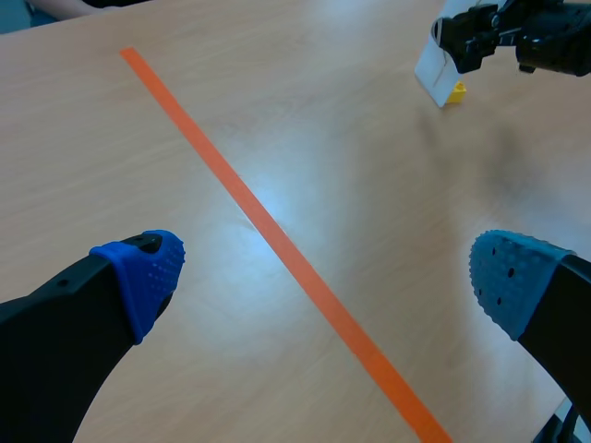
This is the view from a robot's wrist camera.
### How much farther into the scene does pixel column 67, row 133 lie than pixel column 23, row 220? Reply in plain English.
With pixel column 23, row 220 set to zero depth, pixel column 67, row 133 sits at 5.2 cm.

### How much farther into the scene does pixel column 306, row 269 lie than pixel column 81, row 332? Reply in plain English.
With pixel column 81, row 332 set to zero depth, pixel column 306, row 269 sits at 25.8 cm.

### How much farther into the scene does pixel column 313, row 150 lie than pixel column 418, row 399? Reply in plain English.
With pixel column 418, row 399 set to zero depth, pixel column 313, row 150 sits at 11.6 cm.

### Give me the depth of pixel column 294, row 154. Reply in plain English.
In this image, the depth of pixel column 294, row 154 is roughly 39.7 cm.

